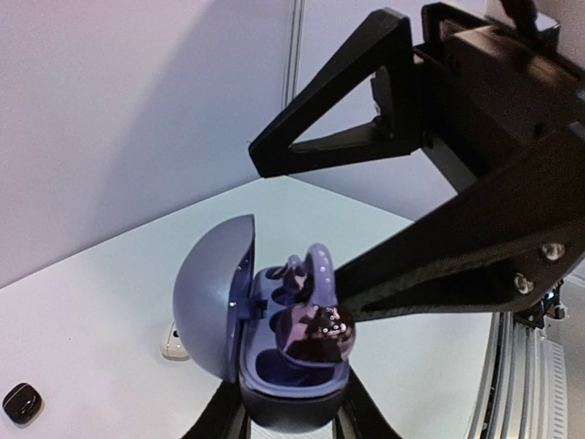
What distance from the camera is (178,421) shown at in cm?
28.0

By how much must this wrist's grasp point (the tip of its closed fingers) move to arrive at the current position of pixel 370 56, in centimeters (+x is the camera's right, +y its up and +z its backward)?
(2.8, 10.8, -0.3)

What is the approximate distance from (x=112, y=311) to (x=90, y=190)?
0.247 m

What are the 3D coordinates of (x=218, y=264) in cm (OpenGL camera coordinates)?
(-1.9, -1.3, -8.2)

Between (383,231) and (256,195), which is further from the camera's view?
(256,195)

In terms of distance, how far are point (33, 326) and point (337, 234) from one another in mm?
615

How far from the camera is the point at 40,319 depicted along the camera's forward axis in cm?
35.6

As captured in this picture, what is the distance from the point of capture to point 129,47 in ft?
1.537

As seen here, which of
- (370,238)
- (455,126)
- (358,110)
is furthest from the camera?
(358,110)

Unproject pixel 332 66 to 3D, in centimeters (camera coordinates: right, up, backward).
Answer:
(1.5, 5.3, -10.1)

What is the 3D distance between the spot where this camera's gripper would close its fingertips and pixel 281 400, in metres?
0.037

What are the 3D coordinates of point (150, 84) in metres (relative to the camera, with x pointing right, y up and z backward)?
(-0.278, 0.260, -0.541)

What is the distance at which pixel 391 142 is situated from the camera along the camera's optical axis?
128 millimetres

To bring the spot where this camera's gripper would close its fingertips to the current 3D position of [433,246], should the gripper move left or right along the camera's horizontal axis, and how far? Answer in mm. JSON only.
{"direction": "right", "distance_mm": 29}

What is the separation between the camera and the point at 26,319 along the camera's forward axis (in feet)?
1.139

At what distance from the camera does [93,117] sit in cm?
46.7

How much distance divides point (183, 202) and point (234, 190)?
0.508 feet

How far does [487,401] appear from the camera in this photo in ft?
1.020

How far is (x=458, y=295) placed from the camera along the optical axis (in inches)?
3.12

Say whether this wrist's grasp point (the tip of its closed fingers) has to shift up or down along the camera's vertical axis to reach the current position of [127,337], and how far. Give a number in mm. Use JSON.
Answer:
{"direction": "down", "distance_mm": 118}

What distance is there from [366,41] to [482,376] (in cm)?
46.2

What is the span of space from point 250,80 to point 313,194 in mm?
355

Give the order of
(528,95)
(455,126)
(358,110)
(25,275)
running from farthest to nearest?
1. (358,110)
2. (25,275)
3. (455,126)
4. (528,95)

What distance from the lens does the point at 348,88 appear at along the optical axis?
0.337ft

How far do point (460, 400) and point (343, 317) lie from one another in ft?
1.304

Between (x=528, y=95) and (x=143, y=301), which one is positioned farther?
(x=143, y=301)

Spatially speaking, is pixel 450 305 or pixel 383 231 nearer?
pixel 450 305
